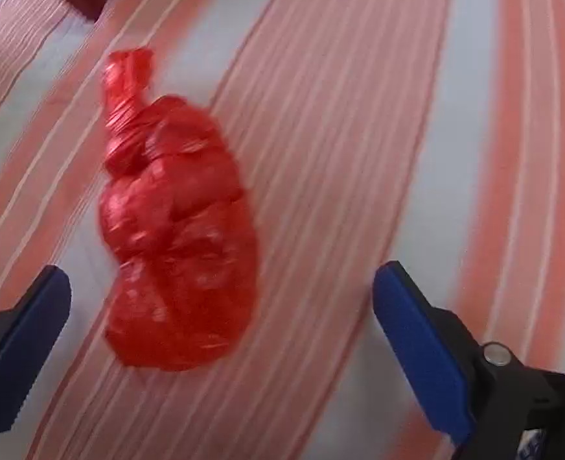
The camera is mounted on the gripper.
Is the knotted red plastic bag in excess of 0.05 meters from the lens?
Yes
Report the depth value at the point at [142, 40].
0.166 meters
